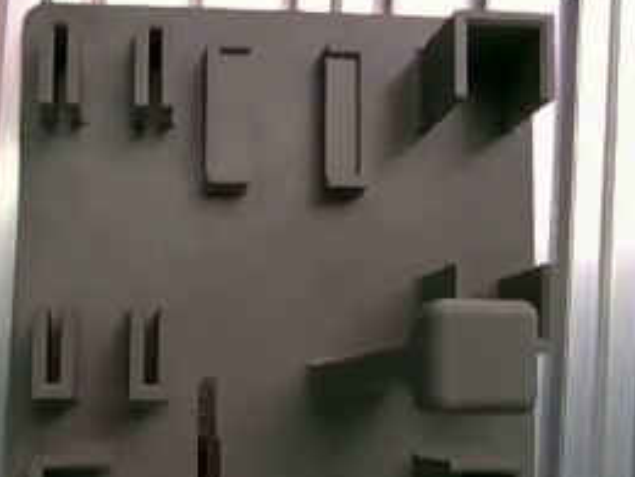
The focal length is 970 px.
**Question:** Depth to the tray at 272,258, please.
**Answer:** 39.0 centimeters

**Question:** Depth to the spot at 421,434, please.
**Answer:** 39.0 centimeters

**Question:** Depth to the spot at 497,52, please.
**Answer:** 40.8 centimeters

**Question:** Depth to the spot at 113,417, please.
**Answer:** 36.5 centimeters

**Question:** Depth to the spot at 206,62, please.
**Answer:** 39.0 centimeters

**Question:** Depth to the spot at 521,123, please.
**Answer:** 41.0 centimeters

